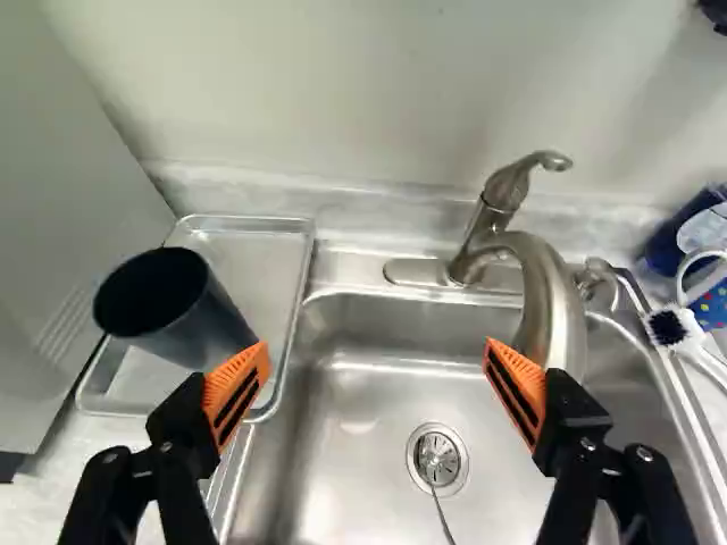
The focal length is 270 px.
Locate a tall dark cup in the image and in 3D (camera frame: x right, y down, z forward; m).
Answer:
(193, 318), at (-0.143, 0.028, 0.216)

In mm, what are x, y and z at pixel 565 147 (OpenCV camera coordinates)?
(265, -190, 373)

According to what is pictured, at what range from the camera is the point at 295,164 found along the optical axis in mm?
425

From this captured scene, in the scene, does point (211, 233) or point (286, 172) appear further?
point (211, 233)

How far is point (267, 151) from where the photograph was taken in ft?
1.35

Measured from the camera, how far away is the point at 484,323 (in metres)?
0.47

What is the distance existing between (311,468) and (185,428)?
0.44 metres

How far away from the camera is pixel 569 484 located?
0.296 feet

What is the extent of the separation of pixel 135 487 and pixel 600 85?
1.699 ft

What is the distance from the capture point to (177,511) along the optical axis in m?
0.08

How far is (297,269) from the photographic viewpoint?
44.0 cm

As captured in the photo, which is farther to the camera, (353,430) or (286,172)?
(353,430)

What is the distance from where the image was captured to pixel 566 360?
0.609 ft

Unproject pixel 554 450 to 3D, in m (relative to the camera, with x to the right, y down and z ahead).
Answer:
(0.075, 0.069, 0.111)

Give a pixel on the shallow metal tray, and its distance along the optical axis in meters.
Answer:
(252, 259), 0.457 meters

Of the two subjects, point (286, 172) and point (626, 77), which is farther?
point (286, 172)

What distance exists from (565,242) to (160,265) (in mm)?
581

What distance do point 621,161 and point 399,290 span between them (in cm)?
37.1

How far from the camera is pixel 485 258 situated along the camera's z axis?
1.134ft

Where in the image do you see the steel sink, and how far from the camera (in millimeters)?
(358, 453), 489 millimeters
